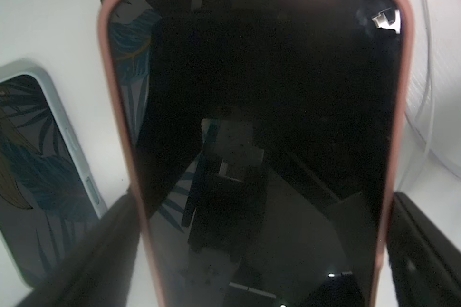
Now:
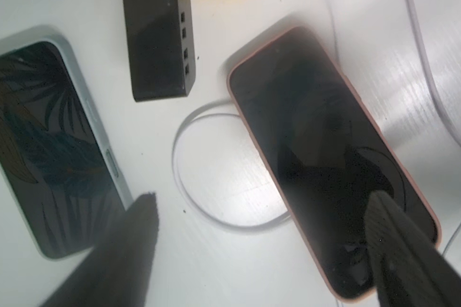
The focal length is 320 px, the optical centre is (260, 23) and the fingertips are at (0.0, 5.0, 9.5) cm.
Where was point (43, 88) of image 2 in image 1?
[37, 112]
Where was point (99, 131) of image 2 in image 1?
[79, 159]
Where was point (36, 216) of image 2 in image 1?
[28, 242]
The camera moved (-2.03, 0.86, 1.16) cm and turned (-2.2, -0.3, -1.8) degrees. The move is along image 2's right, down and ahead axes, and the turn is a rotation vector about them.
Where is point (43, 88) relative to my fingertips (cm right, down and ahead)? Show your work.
Same point in image 1: (37, 112)
Lens distortion: small
Corrected for the turn = (37, 112) rotated by (2.2, 0.3, 1.8) degrees = (39, 92)
Shift in x = 39 − 43 = -4 px, too small to triangulate
Depth by eye ≈ 22.1 cm
Right of the camera ≈ -15.0 cm
Down from the camera ≈ 4.2 cm
Offset = (right, down, depth) − fingertips = (-15.0, 4.2, 22.1) − (0.0, 5.0, 9.5) = (-15.0, -0.8, 12.6) cm
If I closed now, would that point be between the fingertips? no
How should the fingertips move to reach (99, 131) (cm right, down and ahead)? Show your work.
Same point in image 1: (79, 159)
Lens distortion: small
Corrected for the turn = (79, 159) rotated by (2.2, 0.3, 1.8) degrees = (80, 139)
Shift in x = 80 − 99 = -19 px
Pixels from centre = 80 − 260 = -180 px
Depth = (focal length × move right − pixels from centre × move ahead) / shift = (320 × (-2.03) − (-180) × 1.16) / (-19) = (-649.6 − (-208.8)) / (-19) = -440.8 / (-19) = 23.2 cm
Right of the camera ≈ -11.7 cm
Down from the camera ≈ 7.3 cm
Offset = (right, down, depth) − fingertips = (-11.7, 7.3, 23.2) − (0.0, 5.0, 9.5) = (-11.7, 2.3, 13.7) cm
If I closed now, would that point be between the fingertips? no
